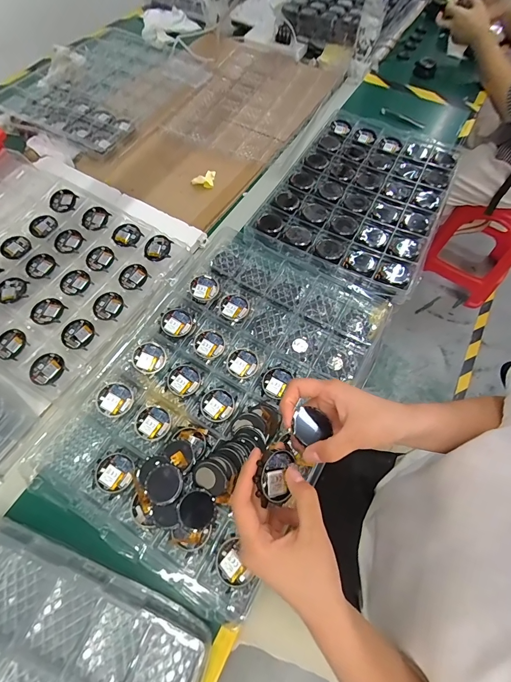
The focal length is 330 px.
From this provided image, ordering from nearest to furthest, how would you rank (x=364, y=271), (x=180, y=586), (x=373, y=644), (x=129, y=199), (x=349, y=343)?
1. (x=373, y=644)
2. (x=180, y=586)
3. (x=349, y=343)
4. (x=364, y=271)
5. (x=129, y=199)

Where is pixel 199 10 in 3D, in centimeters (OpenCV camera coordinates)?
(-17.7, -103.5, 103.0)

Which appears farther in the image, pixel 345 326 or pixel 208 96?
pixel 208 96

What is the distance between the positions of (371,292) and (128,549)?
48.5cm

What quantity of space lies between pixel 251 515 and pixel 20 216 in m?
0.610

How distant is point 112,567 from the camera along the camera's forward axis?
0.368 meters

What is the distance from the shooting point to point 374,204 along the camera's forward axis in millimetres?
626

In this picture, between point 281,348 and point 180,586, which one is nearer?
point 180,586

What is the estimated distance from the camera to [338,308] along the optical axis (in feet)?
1.679

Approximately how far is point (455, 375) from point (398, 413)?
3.813 ft

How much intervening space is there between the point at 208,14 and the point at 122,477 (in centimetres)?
126.6

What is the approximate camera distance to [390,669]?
26.9 cm

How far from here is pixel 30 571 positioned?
35.8 centimetres

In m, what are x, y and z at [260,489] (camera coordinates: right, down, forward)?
(0.005, 0.128, 0.283)

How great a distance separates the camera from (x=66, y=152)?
0.699 m

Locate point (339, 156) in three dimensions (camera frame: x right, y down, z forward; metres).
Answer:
(0.177, -0.387, 0.689)

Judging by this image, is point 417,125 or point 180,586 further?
point 417,125

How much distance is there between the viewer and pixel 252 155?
702mm

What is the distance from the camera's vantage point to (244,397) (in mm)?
451

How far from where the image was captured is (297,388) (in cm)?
32.4

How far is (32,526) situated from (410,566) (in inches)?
16.87

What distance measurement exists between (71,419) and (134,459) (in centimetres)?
9.8

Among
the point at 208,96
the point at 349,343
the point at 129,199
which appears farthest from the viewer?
the point at 208,96
